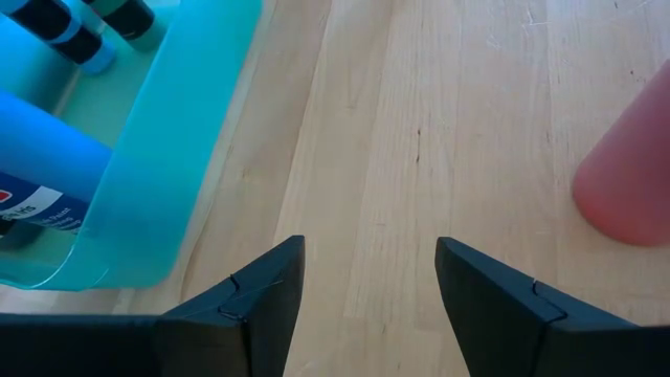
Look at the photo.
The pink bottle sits 99 millimetres from the gripper's fingertips.
